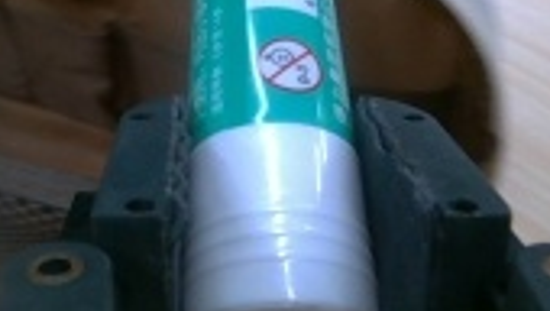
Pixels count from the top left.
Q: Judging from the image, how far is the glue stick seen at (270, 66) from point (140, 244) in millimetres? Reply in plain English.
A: About 39 mm, straight-line.
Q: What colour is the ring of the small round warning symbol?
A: The ring of the symbol is red.
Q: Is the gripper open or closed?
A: Closed around an object.
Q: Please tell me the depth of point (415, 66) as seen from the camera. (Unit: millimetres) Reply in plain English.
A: Its depth is about 197 mm.
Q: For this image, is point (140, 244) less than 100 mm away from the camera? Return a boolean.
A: true
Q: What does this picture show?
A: A cylindrical tube sits between the two dark jaws of a gripper, with a blurry brown object and a pale surface behind it.
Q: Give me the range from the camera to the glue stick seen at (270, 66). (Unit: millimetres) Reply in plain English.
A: It's roughly 103 mm from the lens.
